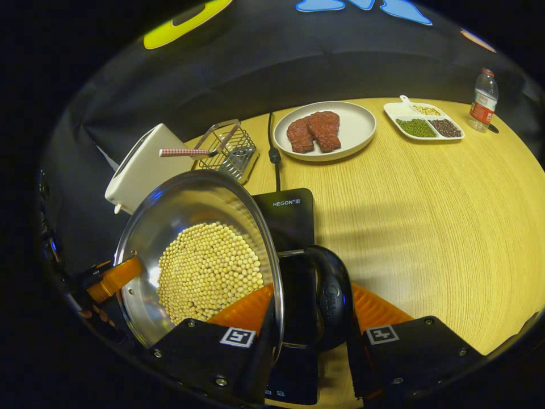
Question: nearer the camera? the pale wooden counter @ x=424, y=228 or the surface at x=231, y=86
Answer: The closer one is the pale wooden counter @ x=424, y=228.

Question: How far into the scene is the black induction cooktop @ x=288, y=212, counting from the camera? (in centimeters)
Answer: The black induction cooktop @ x=288, y=212 sits about 20.6 centimeters away.

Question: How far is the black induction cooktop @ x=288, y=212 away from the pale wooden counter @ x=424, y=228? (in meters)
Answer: approx 0.187 meters

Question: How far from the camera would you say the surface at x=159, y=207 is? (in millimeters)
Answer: 217 millimeters from the camera.

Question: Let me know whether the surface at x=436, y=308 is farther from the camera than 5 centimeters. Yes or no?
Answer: yes

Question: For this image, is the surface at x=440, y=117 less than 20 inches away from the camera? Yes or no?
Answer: yes

